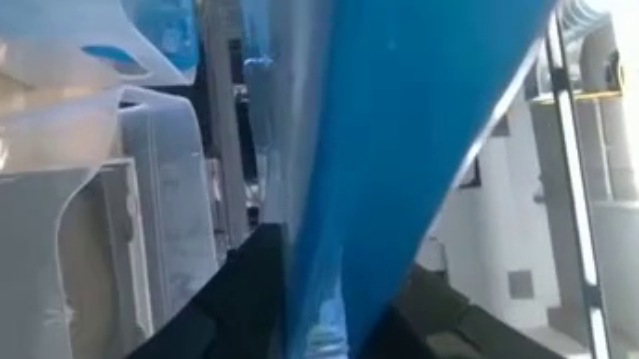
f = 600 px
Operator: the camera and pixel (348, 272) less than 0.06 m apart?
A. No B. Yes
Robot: A. No
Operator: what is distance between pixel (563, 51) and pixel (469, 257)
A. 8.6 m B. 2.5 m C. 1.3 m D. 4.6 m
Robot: C. 1.3 m
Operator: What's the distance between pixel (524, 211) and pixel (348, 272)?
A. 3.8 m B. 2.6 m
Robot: A. 3.8 m
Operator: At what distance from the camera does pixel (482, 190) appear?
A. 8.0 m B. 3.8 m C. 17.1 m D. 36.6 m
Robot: B. 3.8 m
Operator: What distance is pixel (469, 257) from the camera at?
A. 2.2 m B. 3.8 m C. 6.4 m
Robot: B. 3.8 m
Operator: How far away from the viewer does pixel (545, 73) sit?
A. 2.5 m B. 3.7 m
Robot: B. 3.7 m
